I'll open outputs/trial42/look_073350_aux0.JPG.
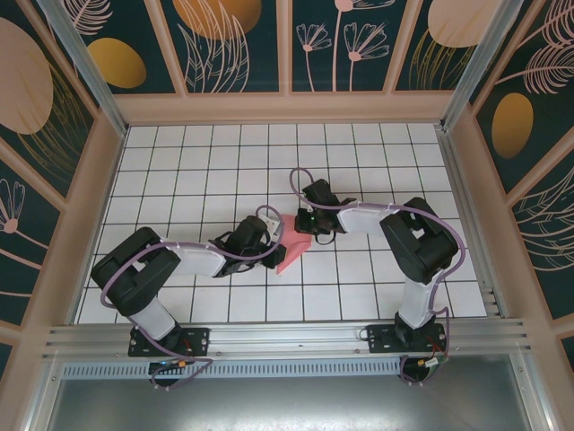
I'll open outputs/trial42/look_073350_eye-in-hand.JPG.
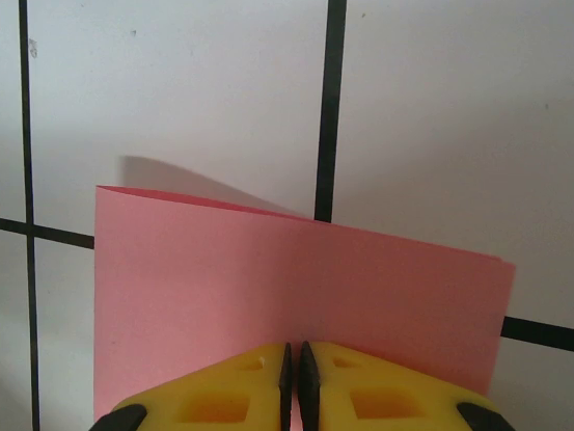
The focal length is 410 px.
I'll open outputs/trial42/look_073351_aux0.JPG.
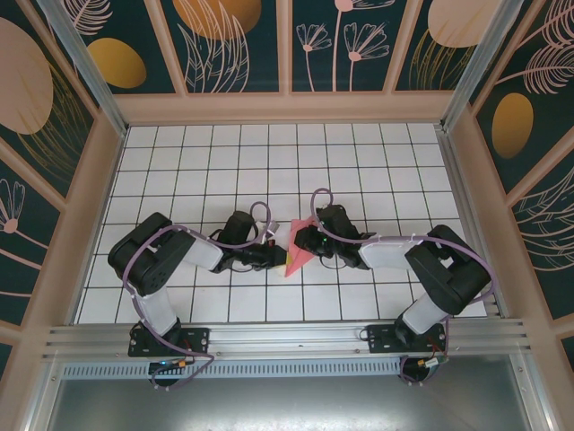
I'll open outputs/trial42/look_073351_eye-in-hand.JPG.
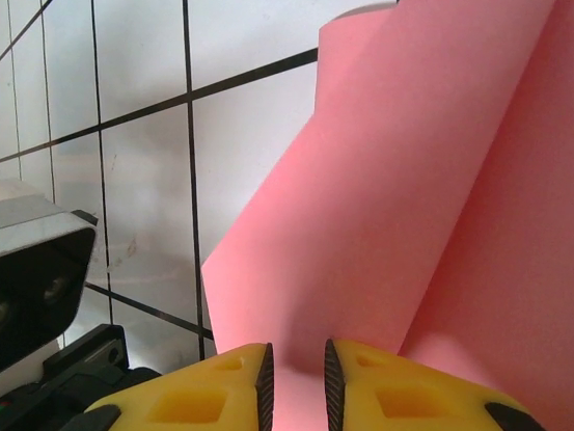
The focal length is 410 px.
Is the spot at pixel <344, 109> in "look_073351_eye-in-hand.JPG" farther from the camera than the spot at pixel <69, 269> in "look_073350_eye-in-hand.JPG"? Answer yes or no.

no

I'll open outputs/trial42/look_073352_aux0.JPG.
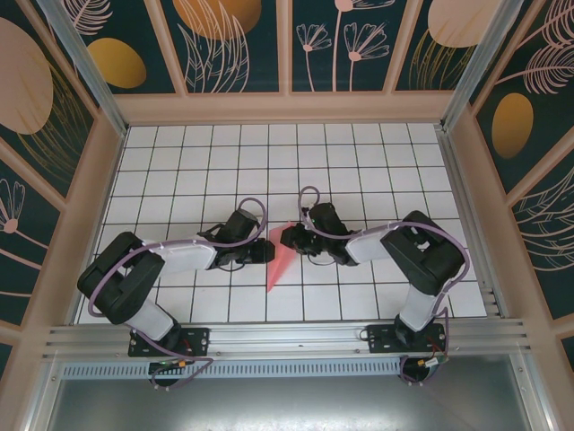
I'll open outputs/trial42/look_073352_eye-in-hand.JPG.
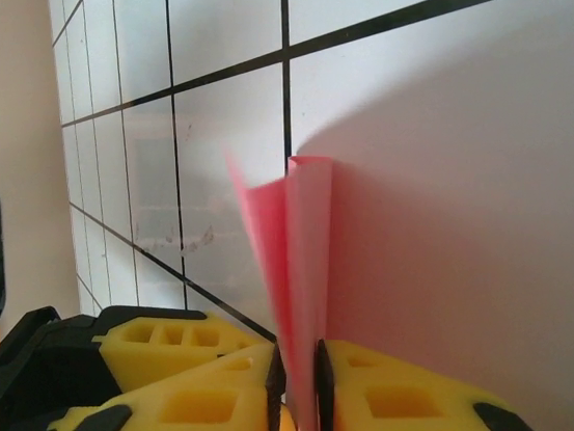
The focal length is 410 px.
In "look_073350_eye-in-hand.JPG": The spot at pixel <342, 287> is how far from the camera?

~84 millimetres

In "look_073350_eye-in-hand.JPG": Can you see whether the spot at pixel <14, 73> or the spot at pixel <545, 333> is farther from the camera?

the spot at pixel <14, 73>

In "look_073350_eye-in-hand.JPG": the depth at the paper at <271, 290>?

~89 millimetres

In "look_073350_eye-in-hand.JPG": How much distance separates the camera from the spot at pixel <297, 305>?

~87 millimetres

